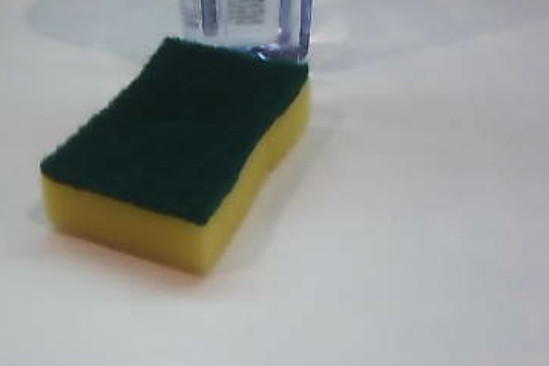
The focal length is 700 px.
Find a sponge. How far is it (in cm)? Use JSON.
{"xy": [157, 179], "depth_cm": 24.8}
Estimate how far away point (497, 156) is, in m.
0.287
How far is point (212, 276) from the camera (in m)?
0.250
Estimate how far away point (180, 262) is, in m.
0.250
